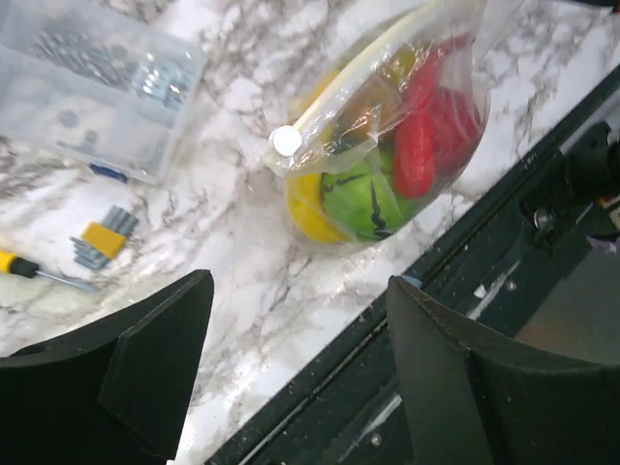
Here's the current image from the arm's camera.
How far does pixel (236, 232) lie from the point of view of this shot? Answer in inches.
14.8 in
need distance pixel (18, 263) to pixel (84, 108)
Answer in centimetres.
14.8 cm
